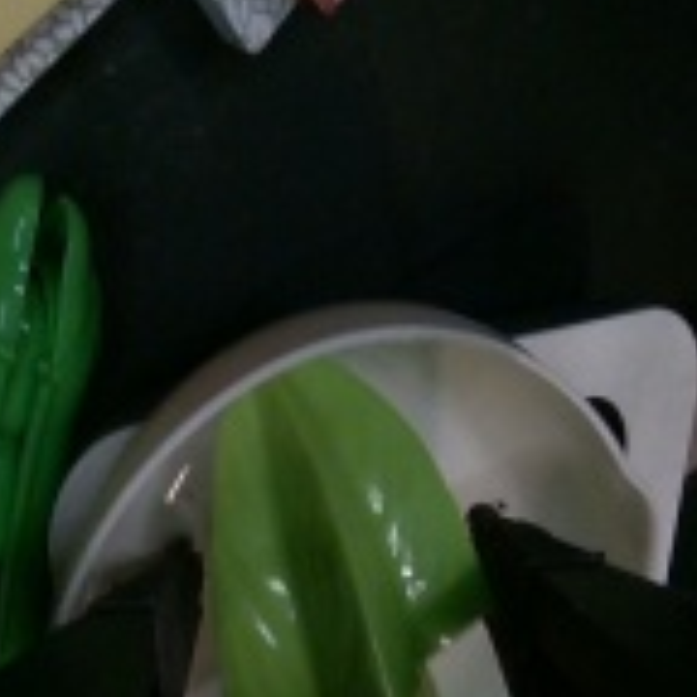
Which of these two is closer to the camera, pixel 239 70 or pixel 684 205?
pixel 239 70

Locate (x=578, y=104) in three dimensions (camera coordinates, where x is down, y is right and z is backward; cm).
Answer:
(-4.4, 5.5, -18.8)

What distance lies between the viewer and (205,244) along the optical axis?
6.52 inches

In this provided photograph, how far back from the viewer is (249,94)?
0.525 feet

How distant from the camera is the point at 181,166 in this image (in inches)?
6.27

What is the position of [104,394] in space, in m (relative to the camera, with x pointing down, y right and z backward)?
(0.008, -0.054, -0.166)

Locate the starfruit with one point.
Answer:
[365,651]

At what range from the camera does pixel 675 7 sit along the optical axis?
19.0 cm

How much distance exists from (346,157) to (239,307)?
0.034 m

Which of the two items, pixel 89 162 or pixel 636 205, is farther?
pixel 636 205

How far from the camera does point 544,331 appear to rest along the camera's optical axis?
0.168m

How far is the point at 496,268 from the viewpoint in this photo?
19.3cm

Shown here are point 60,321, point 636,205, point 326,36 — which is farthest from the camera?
point 636,205

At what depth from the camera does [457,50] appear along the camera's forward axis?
0.174 meters

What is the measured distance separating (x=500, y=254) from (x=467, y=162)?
21 mm

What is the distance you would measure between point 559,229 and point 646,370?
35mm

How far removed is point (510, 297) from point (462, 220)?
0.073ft

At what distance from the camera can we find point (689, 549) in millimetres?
222
